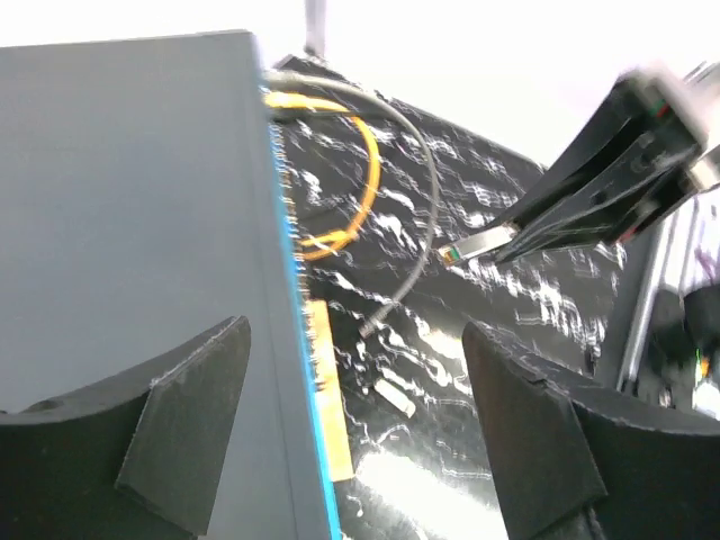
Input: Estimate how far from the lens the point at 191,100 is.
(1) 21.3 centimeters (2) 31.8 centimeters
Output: (2)
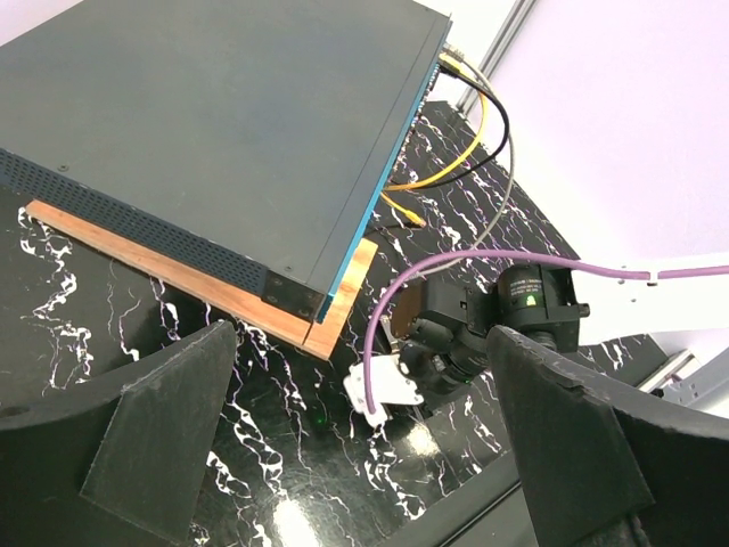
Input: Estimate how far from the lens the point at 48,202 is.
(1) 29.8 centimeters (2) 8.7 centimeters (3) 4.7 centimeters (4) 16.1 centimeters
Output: (1)
